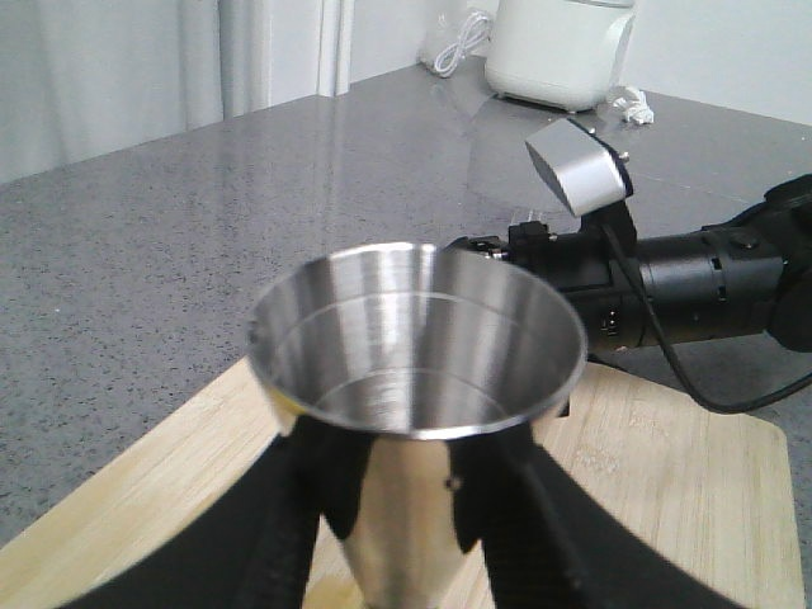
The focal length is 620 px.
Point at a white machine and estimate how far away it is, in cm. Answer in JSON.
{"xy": [556, 51], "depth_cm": 97.4}
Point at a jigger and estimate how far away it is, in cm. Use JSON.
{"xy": [399, 355], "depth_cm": 11.5}
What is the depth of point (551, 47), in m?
0.974
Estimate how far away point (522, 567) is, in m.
0.097
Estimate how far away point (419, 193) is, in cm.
62.9
